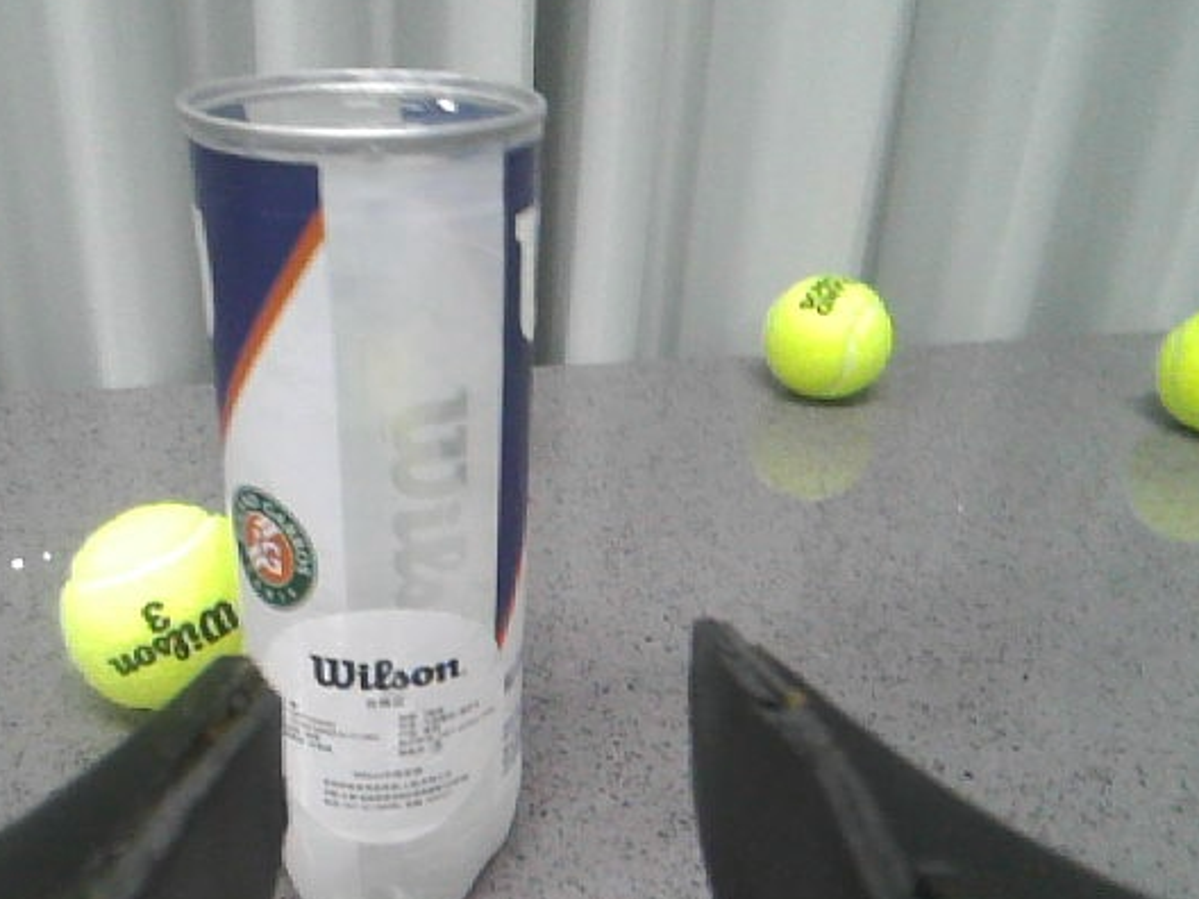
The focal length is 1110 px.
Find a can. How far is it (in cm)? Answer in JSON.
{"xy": [366, 196], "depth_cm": 20.7}
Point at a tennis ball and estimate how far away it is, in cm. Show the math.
Location: (829, 328)
Endpoints: (766, 337), (891, 337)
Size in the image = 891 - 766 = 125 px
Actual size ≈ 6.3 cm
Depth = focal length · actual size / size in the image = 1110 · 6.3 / 125 = 55.9 cm
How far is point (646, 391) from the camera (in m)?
0.62
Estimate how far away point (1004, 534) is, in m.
0.49
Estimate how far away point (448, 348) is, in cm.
22.6
